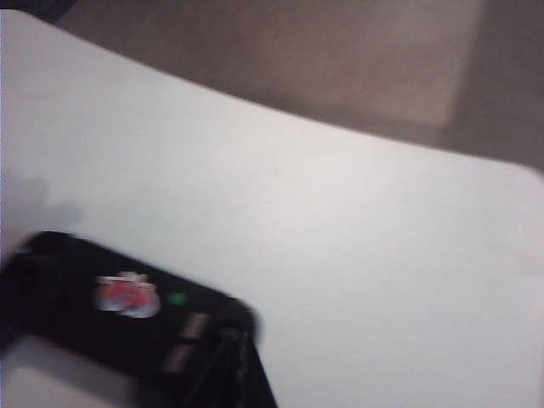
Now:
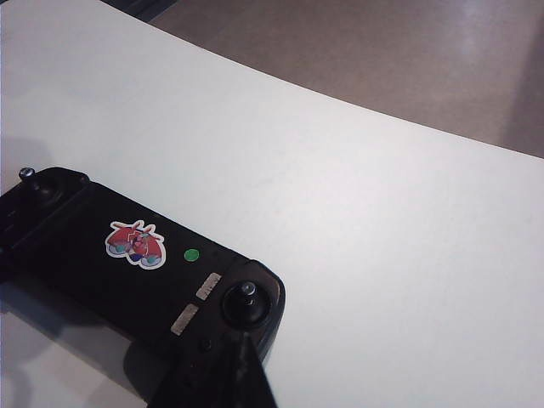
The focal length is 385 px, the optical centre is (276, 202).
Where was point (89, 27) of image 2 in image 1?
[39, 58]
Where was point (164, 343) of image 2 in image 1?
[167, 384]
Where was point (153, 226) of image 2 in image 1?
[140, 275]
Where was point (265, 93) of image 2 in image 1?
[225, 117]
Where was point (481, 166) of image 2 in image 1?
[424, 174]
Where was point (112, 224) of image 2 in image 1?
[104, 280]
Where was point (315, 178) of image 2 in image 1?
[279, 203]
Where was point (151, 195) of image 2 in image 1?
[132, 238]
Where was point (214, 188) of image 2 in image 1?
[189, 223]
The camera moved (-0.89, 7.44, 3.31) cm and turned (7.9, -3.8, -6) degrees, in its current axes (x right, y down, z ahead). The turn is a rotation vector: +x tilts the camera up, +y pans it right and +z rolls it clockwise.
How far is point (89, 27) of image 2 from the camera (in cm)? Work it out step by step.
Same point in image 1: (39, 58)
Lens distortion: small
Corrected for the turn = (39, 58) rotated by (-7.9, 3.8, 6) degrees = (94, 99)
Parallax in y = 99 - 27 = 72 px
Pixels from centre = 99 - 202 = -103 px
Depth = (focal length · move down - pixels from centre · move ahead) / parallax = (385 · 7.44 - (-103) · 3.31) / 72 = (2864.4 - (-340.93)) / 72 = 3205.33 / 72 = 44.5 cm
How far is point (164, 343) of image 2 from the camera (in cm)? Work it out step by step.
Same point in image 1: (167, 384)
Lens distortion: small
Corrected for the turn = (167, 384) rotated by (-7.9, 3.8, 6) degrees = (165, 437)
Parallax in y = 437 - 343 = 94 px
Pixels from centre = 437 - 202 = 235 px
Depth = (focal length · move down - pixels from centre · move ahead) / parallax = (385 · 7.44 - 235 · 3.31) / 94 = (2864.4 - 777.85) / 94 = 2086.55 / 94 = 22.2 cm
